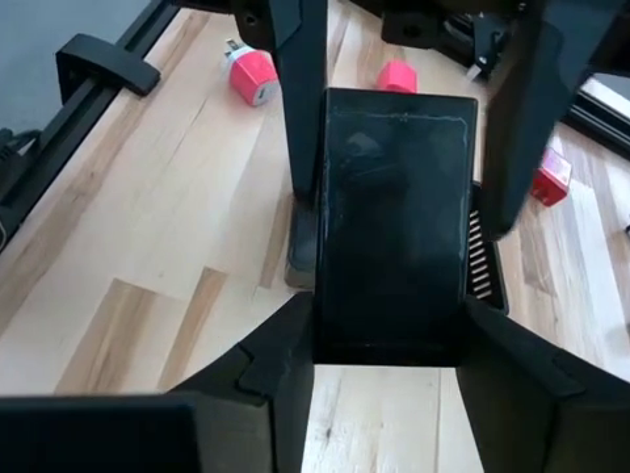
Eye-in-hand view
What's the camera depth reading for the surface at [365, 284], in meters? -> Roughly 0.092 m.
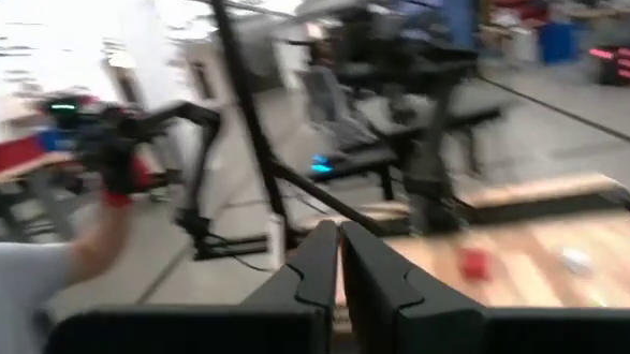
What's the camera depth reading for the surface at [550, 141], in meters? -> Roughly 3.388 m.
